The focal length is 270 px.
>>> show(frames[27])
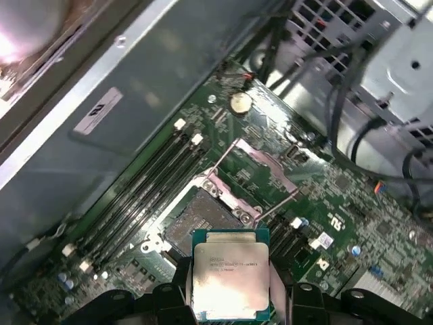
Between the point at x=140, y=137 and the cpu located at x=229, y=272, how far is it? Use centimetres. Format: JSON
{"result_cm": 13.6}
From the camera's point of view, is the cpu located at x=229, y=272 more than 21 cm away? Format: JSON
{"result": false}
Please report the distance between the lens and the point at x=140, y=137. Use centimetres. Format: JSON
{"result_cm": 23.1}
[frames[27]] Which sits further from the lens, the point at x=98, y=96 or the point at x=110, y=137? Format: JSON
{"result": "point at x=110, y=137"}
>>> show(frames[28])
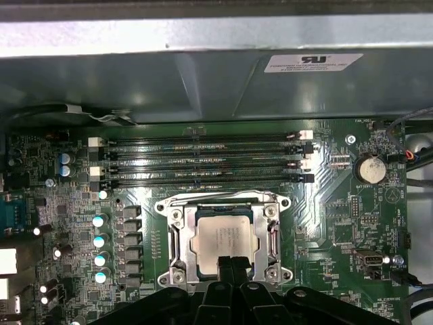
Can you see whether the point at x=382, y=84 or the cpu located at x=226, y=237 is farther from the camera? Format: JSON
{"result": "cpu located at x=226, y=237"}
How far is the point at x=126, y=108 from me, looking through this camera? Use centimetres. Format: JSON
{"result_cm": 16.8}
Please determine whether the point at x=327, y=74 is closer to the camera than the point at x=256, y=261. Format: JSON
{"result": true}
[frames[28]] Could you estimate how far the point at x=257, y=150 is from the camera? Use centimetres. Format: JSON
{"result_cm": 20.1}
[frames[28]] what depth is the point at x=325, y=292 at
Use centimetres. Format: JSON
{"result_cm": 20.6}
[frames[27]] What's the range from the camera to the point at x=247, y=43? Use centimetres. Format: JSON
{"result_cm": 27.4}
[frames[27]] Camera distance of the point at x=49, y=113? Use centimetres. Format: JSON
{"result_cm": 10.5}
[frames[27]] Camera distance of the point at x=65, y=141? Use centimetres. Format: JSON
{"result_cm": 13.9}
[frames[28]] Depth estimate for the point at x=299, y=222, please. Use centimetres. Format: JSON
{"result_cm": 20.4}
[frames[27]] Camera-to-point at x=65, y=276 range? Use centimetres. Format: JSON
{"result_cm": 23.9}
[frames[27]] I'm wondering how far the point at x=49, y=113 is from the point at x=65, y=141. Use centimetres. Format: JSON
{"result_cm": 3.7}
